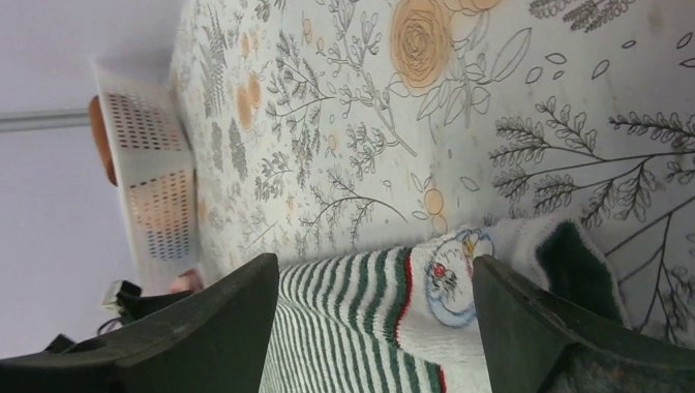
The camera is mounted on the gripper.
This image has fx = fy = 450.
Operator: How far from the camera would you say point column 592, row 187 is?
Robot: 0.121 m.
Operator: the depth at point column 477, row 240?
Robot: 0.152 m.
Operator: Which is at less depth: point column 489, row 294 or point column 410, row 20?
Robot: Point column 489, row 294.
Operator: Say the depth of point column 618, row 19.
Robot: 0.107 m.
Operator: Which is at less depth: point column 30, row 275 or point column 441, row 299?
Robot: Point column 441, row 299.
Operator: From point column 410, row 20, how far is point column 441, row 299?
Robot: 0.112 m.
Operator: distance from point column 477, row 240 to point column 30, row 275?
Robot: 0.964 m.
